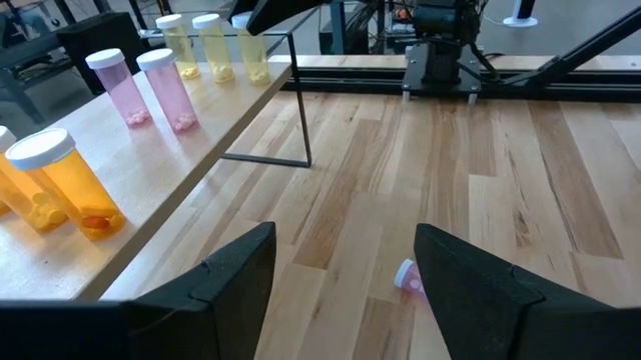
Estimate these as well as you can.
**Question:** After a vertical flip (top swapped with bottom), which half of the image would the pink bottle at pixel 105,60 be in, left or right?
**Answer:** left

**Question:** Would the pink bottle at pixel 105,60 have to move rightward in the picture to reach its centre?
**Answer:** yes

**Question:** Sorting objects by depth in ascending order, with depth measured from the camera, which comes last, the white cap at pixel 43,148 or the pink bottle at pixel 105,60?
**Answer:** the pink bottle

